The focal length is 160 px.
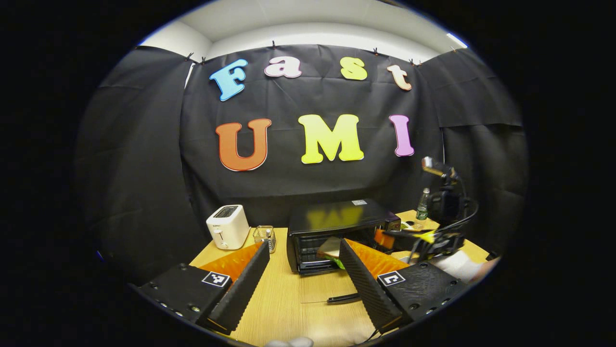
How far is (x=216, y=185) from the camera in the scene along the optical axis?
0.702 meters

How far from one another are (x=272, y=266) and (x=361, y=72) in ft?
3.815

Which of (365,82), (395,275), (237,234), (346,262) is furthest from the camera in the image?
(365,82)

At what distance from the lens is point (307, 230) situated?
34.8 cm

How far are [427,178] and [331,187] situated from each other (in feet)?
2.134

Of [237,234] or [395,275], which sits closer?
[395,275]

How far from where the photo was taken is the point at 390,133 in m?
0.728

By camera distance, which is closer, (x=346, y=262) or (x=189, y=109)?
(x=346, y=262)

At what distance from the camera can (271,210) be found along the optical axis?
724 millimetres

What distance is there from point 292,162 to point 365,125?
1.470 feet

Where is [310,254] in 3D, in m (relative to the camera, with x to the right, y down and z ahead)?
(0.016, 0.279, 0.429)

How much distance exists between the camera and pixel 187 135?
25.36 inches

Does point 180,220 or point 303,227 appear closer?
point 303,227

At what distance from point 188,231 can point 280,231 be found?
542mm

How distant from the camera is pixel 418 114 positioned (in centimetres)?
73.1

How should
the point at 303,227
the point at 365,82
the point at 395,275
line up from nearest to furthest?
the point at 395,275 → the point at 303,227 → the point at 365,82

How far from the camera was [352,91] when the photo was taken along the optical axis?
0.696m

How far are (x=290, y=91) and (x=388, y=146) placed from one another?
2.027ft

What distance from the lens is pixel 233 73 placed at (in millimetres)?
620

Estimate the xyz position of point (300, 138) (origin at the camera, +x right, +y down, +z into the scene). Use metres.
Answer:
(-0.024, -0.213, 0.717)

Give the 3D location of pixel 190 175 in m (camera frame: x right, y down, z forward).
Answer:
(-0.646, -0.012, 0.687)

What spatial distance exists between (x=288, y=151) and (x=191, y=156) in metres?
0.547

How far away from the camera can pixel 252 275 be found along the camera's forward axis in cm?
8.7
